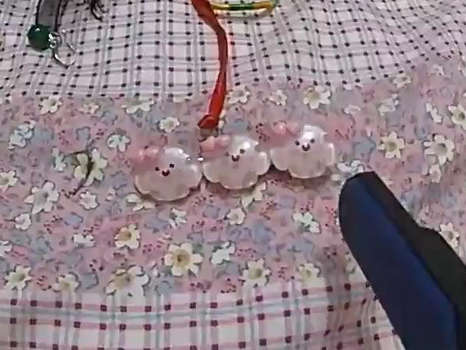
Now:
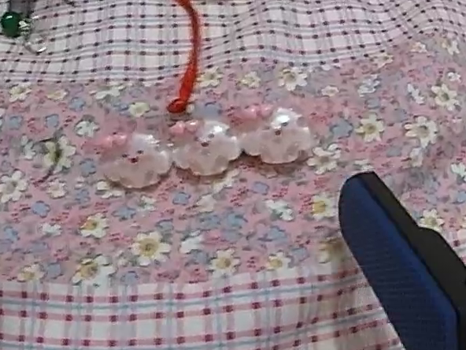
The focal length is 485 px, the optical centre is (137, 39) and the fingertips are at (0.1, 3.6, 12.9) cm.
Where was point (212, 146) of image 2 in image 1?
[242, 161]
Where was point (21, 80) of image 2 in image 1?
[51, 93]
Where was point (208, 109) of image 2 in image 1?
[238, 125]
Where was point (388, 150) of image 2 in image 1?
[408, 167]
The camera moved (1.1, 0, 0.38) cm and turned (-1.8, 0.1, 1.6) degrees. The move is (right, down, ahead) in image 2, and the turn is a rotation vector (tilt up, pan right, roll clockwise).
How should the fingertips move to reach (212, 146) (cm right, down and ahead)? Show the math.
In image 1: (242, 161)
Lens distortion: too large to triangulate
Estimated depth: about 14.7 cm
Right of the camera = (x - centre x) * depth / focal length = (212 - 137) * 14.7 / 485 = 2.3 cm
Down from the camera = (y - centre y) * depth / focal length = (146 - 39) * 14.7 / 485 = 3.2 cm
From the fingertips = (right, down, depth) - fingertips = (2.3, 3.2, 14.7) - (0.1, 3.6, 12.9) = (2.2, -0.4, 1.8) cm
Between the fingers? no
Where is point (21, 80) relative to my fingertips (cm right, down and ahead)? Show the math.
In image 1: (51, 93)
Lens distortion: small
Without the rotation = (51, 93) rotated by (1.8, -0.1, -1.6) degrees = (52, 80)
Parallax in x = 52 - 21 = 31 px
Pixels from centre = 52 - 137 = -85 px
Depth = (focal length * move right - pixels from centre * move ahead) / parallax = (485 * 1.1 - (-85) * 0.38) / 31 = (533.5 - (-32.3)) / 31 = 565.8 / 31 = 18.3 cm
Right of the camera = (x - centre x) * depth / focal length = (21 - 137) * 18.3 / 485 = -4.4 cm
Down from the camera = (y - centre y) * depth / focal length = (80 - 39) * 18.3 / 485 = 1.5 cm
From the fingertips = (right, down, depth) - fingertips = (-4.4, 1.5, 18.3) - (0.1, 3.6, 12.9) = (-4.5, -2.1, 5.4) cm
Between the fingers? no
